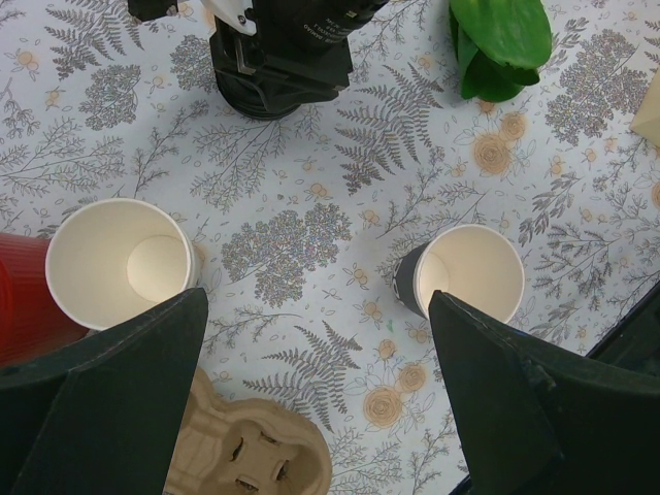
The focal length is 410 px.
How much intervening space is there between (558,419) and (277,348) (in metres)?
0.34

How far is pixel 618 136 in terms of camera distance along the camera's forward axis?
0.46m

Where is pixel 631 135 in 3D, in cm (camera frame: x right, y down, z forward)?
(35.8, -13.3, 46.1)

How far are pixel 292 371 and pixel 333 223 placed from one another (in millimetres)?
152

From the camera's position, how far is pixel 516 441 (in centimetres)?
8.5

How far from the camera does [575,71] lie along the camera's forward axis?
17.98 inches

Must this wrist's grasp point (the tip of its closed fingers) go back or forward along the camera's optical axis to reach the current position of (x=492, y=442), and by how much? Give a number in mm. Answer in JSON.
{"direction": "back", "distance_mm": 53}

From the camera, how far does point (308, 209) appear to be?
1.334 ft

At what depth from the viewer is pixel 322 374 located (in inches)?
15.66

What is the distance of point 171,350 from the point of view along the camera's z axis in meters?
0.12

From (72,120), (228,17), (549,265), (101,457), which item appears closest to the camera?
(101,457)

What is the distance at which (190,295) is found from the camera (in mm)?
134

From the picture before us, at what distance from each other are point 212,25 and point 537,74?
0.33 metres

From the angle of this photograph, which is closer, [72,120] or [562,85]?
[72,120]

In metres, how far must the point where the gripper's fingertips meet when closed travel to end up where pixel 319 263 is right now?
0.26

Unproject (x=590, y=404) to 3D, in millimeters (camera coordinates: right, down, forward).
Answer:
(41, 24, 62)

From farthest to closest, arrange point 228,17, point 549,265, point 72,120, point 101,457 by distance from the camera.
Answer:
point 549,265
point 72,120
point 228,17
point 101,457

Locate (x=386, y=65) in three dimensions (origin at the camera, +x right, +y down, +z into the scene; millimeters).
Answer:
(68, -197, 427)

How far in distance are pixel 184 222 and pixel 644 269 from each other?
0.50m

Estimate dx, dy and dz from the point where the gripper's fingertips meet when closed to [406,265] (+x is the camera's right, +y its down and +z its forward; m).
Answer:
(0.075, -0.006, 0.201)

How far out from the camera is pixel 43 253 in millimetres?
302

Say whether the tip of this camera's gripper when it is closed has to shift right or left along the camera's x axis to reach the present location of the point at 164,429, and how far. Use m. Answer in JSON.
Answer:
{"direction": "left", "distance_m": 0.042}

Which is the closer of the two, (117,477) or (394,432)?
(117,477)

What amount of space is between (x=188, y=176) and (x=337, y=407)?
270 millimetres

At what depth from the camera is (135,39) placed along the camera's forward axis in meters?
0.39

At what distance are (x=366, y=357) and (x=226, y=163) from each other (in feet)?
0.78
